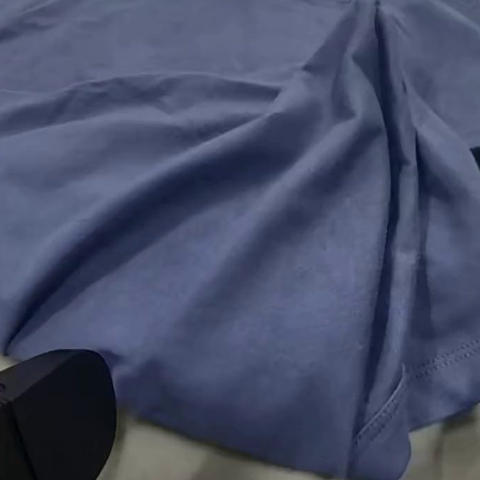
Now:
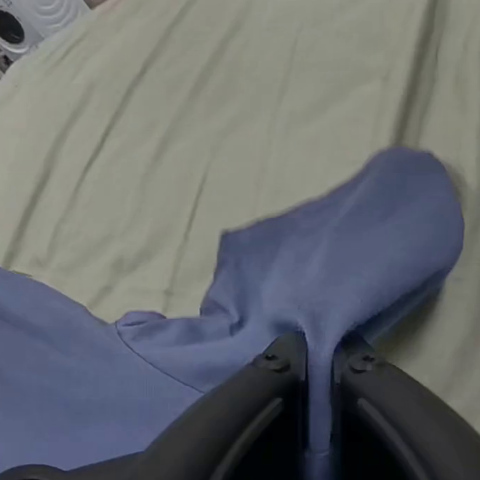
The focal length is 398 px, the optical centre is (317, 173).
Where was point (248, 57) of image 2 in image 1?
out of view
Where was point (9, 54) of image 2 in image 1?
out of view
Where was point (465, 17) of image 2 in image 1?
out of view
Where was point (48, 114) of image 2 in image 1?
out of view
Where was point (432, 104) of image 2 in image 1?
out of view
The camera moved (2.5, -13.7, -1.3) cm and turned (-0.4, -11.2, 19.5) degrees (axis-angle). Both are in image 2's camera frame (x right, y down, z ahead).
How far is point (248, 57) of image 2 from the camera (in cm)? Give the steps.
Same point in image 1: out of view, so can't triangulate
Depth ≈ 42.0 cm
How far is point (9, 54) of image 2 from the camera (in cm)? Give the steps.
Same point in image 1: out of view, so can't triangulate
Depth ≈ 252.5 cm
